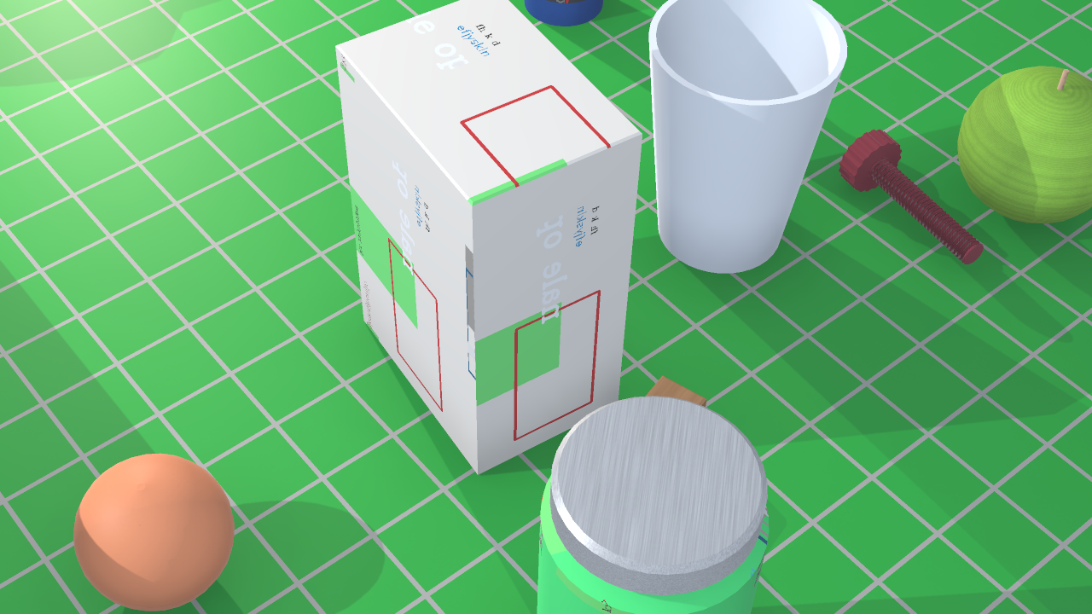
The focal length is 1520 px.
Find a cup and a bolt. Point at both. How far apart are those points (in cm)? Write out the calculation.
Cup: at (734, 143), depth ≈ 61.3 cm
Bolt: at (882, 170), depth ≈ 70.3 cm
Gap across the image ≈ 8.0 cm
Depth gap = 70.3 - 61.3 = 9.0 cm
Distance = √(gap across the image² + depth gap²) = √(8.0² + 9.0²) = 12.0 cm
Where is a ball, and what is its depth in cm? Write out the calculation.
Position in the image: (153, 532)
Opposite edges: (73, 532), (234, 532)
Size in pixels = 234 - 73 = 161 px
Real size ≈ 5.5 cm
Depth = focal length · real size / size in pixels = 1520 · 5.5 / 161 = 51.9 cm
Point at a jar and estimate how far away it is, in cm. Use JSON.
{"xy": [653, 513], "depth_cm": 43.2}
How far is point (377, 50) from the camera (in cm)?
54.5
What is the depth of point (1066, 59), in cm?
79.1
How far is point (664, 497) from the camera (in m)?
0.436
